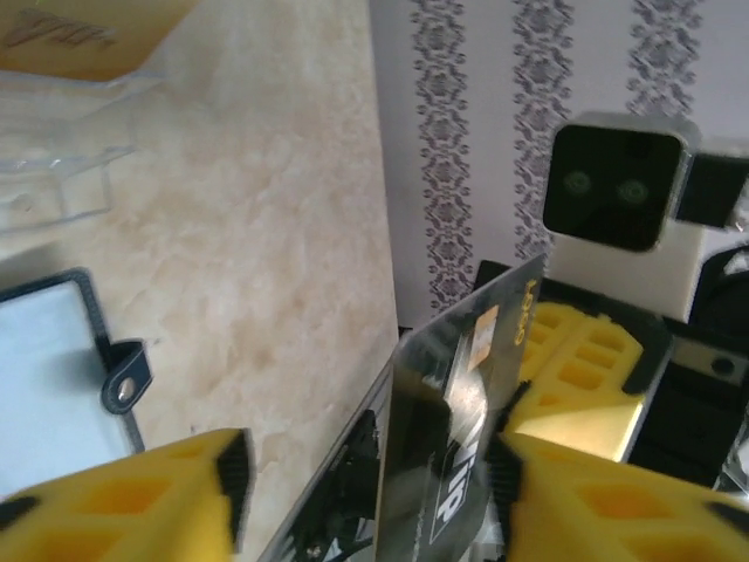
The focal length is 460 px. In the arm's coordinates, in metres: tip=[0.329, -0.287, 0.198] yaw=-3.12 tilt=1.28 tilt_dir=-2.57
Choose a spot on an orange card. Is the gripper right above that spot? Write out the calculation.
Orange card: pixel (82, 29)
Going straight down, the gripper lands at: (370, 453)
Offset right in the image ≈ 0.008 m (measured in the arm's xy plane; from this camera angle, the point appears left of the landing spot)
Offset up in the image ≈ 0.116 m
Image right, in the arm's axes = (cos(yaw), sin(yaw)) = (cos(-3.12), sin(-3.12)) = (-1.000, -0.022)
Image up, in the arm's axes = (-sin(yaw), cos(yaw)) = (0.022, -1.000)
Move = offset right · image right + offset up · image up = 0.008 · (-1.000, -0.022) + 0.116 · (0.022, -1.000) = (-0.005, -0.116) m
New position = tip + move = (0.329, -0.287) + (-0.005, -0.116) = (0.324, -0.403) m
Length of the move = √((-0.005)² + (-0.116)²) = 0.116 m
Lined up (within 0.02 m)? 0.116 ≥ 0.02, so no
